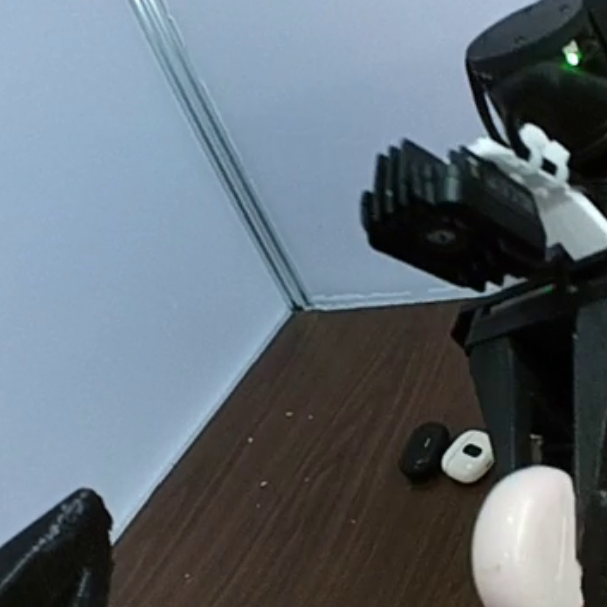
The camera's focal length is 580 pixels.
tool-frame move to the rounded white earbud (centimeters; positive means right and down and forward)	[4.7, 4.6, 1.9]
